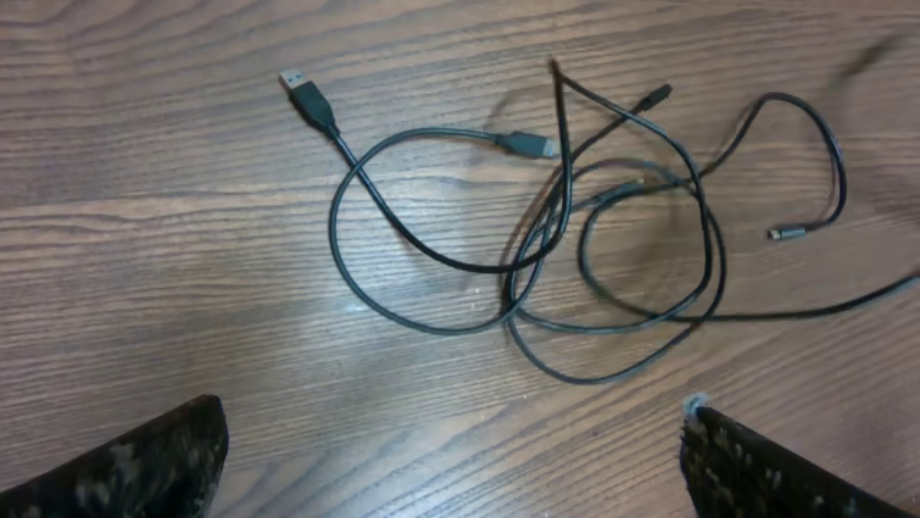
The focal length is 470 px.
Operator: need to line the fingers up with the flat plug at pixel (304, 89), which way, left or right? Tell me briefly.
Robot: Hmm, left.
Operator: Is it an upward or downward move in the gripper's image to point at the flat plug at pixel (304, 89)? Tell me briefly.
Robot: Needs to go up.
